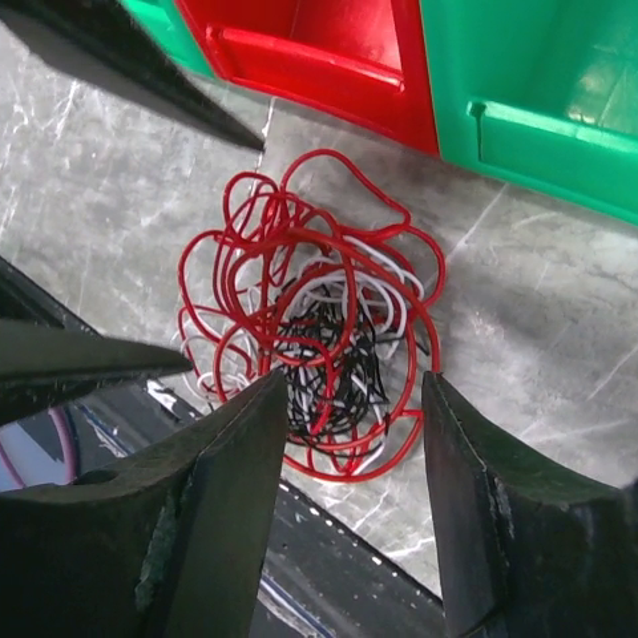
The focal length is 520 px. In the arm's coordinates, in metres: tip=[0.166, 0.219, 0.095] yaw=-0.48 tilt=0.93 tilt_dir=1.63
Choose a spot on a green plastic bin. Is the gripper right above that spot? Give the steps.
Green plastic bin: at (633, 109)
Spot straight below the gripper: (476, 341)
Gap right in the picture ≈ 0.055 m
Gap up in the picture ≈ 0.084 m
Picture right, in the arm's axes = (cos(yaw), sin(yaw)) = (cos(-0.48), sin(-0.48)) = (0.887, -0.462)
Picture up, in the arm's axes = (-sin(yaw), cos(yaw)) = (0.462, 0.887)
Move = gap right * picture right + gap up * picture up = 0.055 * (0.887, -0.462) + 0.084 * (0.462, 0.887) = (0.088, 0.049) m
New position = tip + move = (0.166, 0.219) + (0.088, 0.049) = (0.254, 0.268) m
Length of the move = sqrt(0.088^2 + 0.049^2) = 0.101 m
Lined up (within 0.02 m)? 0.101 >= 0.02, so no
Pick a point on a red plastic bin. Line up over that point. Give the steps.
Red plastic bin: at (346, 59)
Spot straight below the gripper: (476, 341)
Gap right in the picture ≈ -0.031 m
Gap up in the picture ≈ 0.105 m
Picture right, in the arm's axes = (cos(yaw), sin(yaw)) = (cos(-0.48), sin(-0.48)) = (0.887, -0.462)
Picture up, in the arm's axes = (-sin(yaw), cos(yaw)) = (0.462, 0.887)
Move = gap right * picture right + gap up * picture up = -0.031 * (0.887, -0.462) + 0.105 * (0.462, 0.887) = (0.021, 0.107) m
New position = tip + move = (0.166, 0.219) + (0.021, 0.107) = (0.187, 0.326) m
Length of the move = sqrt(0.021^2 + 0.107^2) = 0.109 m
Lined up already (within 0.02 m)? 0.109 >= 0.02, so no
